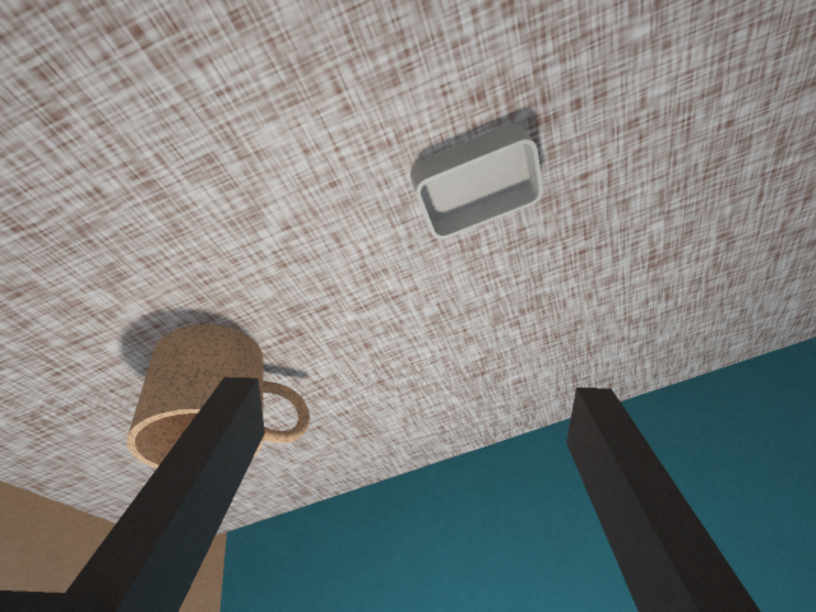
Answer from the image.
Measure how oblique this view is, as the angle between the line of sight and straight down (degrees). 47
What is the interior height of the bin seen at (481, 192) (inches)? 0.8
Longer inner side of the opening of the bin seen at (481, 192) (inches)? 2.9
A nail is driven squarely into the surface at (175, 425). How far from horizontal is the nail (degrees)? 2
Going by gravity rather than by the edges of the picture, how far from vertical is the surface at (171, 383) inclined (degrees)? 2
